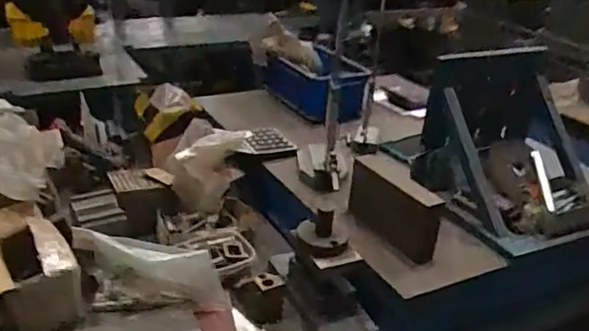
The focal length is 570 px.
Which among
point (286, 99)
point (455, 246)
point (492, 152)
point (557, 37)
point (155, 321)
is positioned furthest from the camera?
point (557, 37)

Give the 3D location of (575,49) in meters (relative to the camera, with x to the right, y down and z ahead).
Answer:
(1.163, -0.482, 2.400)

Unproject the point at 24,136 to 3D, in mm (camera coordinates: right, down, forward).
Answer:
(-511, -55, 1074)

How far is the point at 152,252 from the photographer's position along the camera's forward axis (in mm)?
982

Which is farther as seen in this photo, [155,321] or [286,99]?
[286,99]

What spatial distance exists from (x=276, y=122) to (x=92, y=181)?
54.9 centimetres

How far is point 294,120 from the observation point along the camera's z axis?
1.603 m

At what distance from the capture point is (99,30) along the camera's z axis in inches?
93.99

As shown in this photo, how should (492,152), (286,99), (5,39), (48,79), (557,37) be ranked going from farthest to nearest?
(557,37) → (5,39) → (48,79) → (286,99) → (492,152)

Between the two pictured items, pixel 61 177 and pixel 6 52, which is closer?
pixel 61 177

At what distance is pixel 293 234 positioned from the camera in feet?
3.306

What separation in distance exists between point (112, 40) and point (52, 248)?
1693 mm

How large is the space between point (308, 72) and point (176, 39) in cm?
95.5

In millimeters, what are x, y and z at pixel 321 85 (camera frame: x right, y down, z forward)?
(75, -221, 1588)

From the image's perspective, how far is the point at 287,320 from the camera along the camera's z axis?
980 millimetres

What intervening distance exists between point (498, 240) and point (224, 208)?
53.3 cm

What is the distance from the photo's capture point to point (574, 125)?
5.687 ft

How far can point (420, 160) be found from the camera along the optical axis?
118.1cm

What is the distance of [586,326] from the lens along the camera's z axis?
49.41 inches

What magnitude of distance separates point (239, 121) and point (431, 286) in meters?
0.848

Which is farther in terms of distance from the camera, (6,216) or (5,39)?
(5,39)

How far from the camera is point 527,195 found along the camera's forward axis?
112.1cm

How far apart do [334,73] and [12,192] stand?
0.860 m
